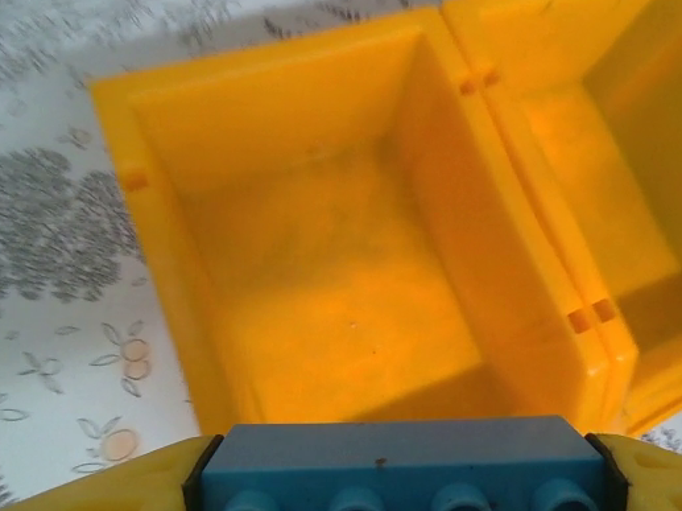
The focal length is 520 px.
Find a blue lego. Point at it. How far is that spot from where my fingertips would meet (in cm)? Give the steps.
Where the fingertips would meet: pixel (403, 465), depth: about 9.4 cm
Blue lego: pixel (396, 466), depth: about 7.4 cm
Forward = object depth - fingertip depth = 7.4 - 9.4 = -2.0 cm
Right of the fingertips: about -0.1 cm
Down from the fingertips: about -0.7 cm
Straight-line distance = sqrt(forward^2 + right^2 + down^2) = sqrt((-2.0)^2 + (-0.1)^2 + (-0.7)^2) = 2.1 cm
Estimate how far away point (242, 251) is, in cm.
22.3
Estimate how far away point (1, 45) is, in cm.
22.9
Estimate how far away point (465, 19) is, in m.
0.18
